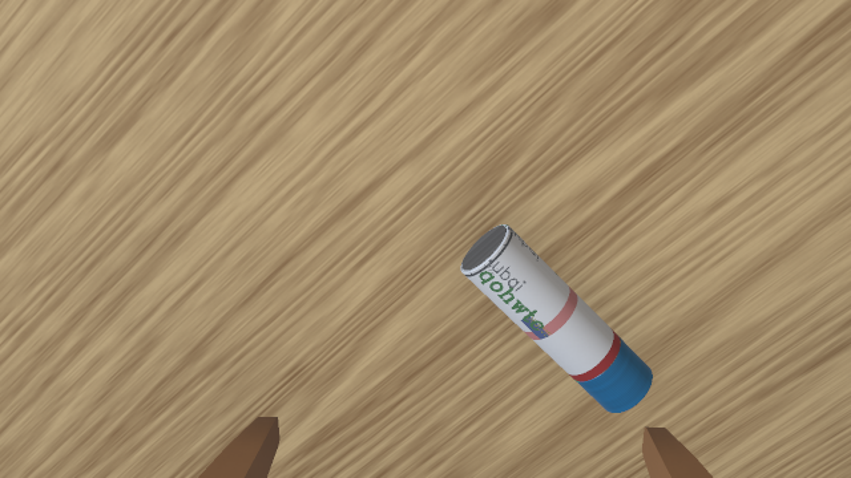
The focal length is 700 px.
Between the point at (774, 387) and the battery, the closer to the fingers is the battery.
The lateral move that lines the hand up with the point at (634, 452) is 5 cm right.
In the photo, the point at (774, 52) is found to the right of the gripper.
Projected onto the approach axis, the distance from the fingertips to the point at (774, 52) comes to 1 cm.
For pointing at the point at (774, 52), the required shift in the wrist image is up.
